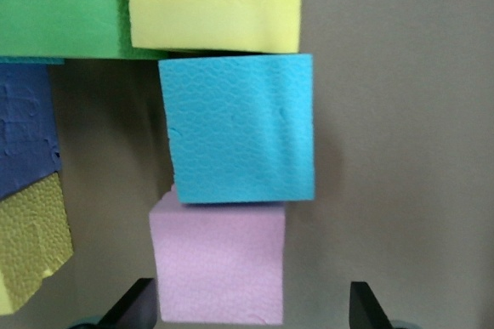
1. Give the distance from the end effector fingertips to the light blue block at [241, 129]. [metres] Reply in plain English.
The straight-line distance between the gripper tips and the light blue block at [241, 129] is 0.086 m.
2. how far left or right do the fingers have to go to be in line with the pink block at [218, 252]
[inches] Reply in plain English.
Taken left-right from the claw, the pink block at [218, 252] is located 0.6 in left.
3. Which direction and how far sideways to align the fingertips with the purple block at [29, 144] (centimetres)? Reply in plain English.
The lateral move that lines the hand up with the purple block at [29, 144] is 11.8 cm left.
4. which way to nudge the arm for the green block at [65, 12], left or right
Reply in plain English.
To reach the green block at [65, 12], the hand has to go left.
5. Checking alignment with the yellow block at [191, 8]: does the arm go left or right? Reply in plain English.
To bring the tool in line with the yellow block at [191, 8], nudge it left.
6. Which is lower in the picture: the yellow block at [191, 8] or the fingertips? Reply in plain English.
In the picture, the fingertips appear lower than the yellow block at [191, 8].
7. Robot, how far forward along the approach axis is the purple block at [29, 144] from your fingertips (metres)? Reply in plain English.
The approach depth from the fingertips to the purple block at [29, 144] is about 0.013 m.
